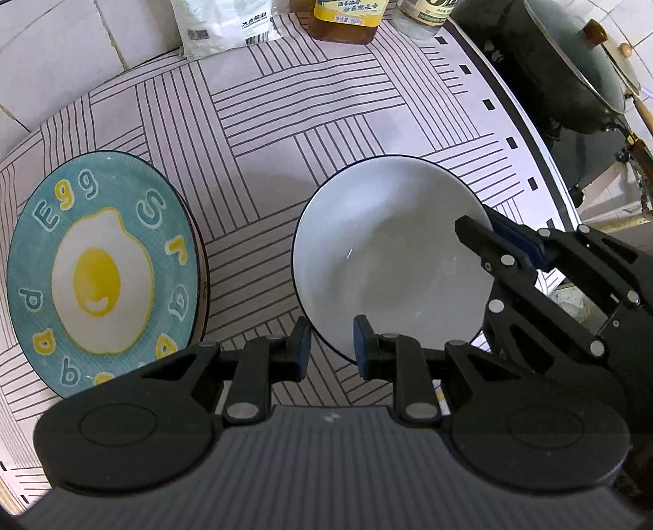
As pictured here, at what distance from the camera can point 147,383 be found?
65 millimetres

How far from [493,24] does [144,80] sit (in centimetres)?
50.9

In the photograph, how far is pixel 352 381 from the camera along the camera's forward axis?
22.0 cm

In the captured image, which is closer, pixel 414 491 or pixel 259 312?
pixel 414 491

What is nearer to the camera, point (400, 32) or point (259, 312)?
point (259, 312)

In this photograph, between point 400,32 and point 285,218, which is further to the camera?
point 400,32

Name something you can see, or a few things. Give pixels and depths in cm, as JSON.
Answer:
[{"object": "egg-print plate", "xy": [102, 269], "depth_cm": 19.1}, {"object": "patterned counter mat", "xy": [327, 135], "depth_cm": 24.8}]

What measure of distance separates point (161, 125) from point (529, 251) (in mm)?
297

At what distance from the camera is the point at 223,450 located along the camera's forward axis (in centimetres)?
4.9

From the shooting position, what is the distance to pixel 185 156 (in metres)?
0.23

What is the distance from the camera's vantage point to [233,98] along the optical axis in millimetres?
243

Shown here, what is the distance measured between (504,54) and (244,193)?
437mm

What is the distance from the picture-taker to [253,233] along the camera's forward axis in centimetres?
22.7

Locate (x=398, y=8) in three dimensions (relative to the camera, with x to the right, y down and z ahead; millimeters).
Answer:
(86, -306, 273)

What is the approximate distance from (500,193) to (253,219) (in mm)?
236

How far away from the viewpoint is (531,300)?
3.57 inches

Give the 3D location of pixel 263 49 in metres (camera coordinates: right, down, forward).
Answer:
(-0.067, -0.216, 0.257)

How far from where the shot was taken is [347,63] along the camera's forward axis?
10.54 inches
